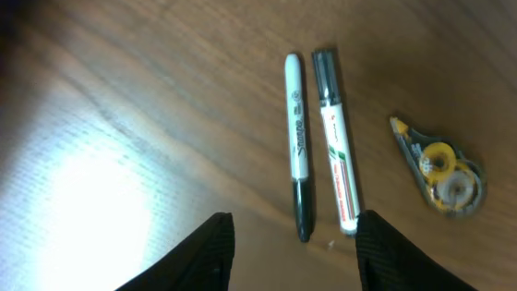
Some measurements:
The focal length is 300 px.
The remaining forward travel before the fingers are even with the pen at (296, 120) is 0.12 meters.
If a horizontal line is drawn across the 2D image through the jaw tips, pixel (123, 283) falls below it.
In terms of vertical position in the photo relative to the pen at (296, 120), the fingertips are further down.
